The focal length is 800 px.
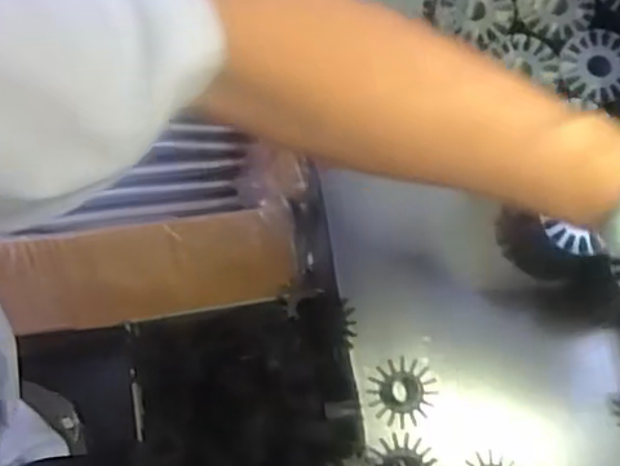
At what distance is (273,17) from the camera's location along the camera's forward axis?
1.057 ft

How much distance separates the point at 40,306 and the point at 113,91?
14.17 inches

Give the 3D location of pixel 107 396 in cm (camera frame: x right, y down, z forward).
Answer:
(-25.7, 20.8, 100.0)

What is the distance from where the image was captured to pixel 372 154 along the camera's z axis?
341mm

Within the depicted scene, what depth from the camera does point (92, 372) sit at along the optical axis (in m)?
1.006

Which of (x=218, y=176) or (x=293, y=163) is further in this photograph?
(x=218, y=176)

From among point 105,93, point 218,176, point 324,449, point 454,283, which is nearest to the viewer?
point 105,93

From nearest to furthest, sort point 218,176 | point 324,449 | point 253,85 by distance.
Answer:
point 253,85 → point 324,449 → point 218,176

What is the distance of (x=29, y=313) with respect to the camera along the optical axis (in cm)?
61.3

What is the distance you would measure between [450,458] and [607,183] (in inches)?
12.20

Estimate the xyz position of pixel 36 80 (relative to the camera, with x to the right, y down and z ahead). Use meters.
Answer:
(-0.095, -0.053, 0.280)

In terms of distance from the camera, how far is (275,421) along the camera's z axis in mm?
547

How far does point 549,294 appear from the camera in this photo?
1.903 ft

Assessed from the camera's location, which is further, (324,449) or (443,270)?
(443,270)

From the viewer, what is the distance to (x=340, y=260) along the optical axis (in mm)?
587

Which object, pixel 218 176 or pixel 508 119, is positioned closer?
pixel 508 119

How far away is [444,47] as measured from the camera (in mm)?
321

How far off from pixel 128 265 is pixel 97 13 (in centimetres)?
33.9

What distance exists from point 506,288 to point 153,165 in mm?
329

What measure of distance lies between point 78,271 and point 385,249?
0.769ft

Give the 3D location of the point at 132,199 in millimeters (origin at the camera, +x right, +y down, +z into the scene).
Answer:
(-159, -30, 711)

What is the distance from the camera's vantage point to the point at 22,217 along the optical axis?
0.319 m

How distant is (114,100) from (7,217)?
0.220 ft
